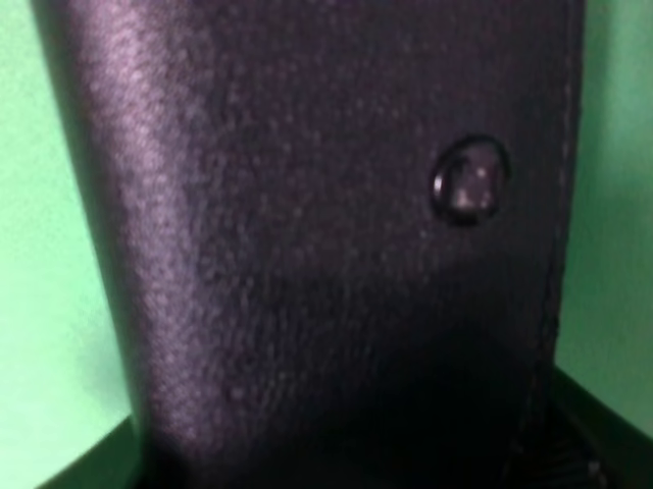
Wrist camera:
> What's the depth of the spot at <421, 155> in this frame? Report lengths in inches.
~2.8 inches
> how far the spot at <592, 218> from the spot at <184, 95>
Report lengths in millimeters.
~79 millimeters
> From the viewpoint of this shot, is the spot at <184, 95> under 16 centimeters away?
yes
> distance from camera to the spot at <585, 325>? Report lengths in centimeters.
~12.2 centimeters
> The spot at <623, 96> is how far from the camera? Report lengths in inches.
~4.1 inches
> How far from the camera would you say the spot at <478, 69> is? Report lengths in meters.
~0.069 meters
